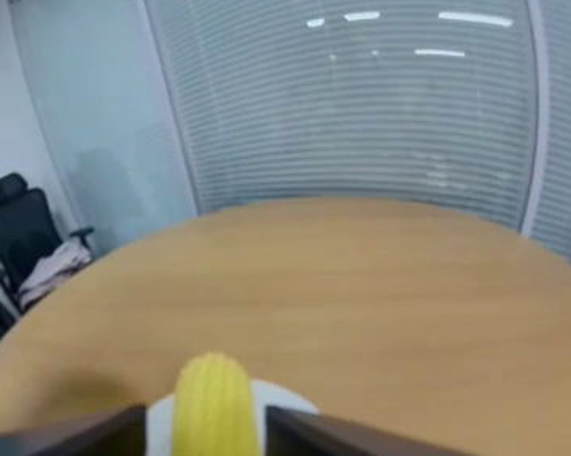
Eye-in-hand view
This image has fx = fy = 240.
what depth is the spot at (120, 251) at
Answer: 469 mm
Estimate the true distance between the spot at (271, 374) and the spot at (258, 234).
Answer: 329 mm
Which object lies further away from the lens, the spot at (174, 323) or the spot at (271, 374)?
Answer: the spot at (174, 323)
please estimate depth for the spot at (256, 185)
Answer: 838 mm
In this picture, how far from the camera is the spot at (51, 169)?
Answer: 1178 mm
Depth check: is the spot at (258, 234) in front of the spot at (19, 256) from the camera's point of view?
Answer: yes
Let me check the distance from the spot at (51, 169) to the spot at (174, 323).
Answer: 1818 mm
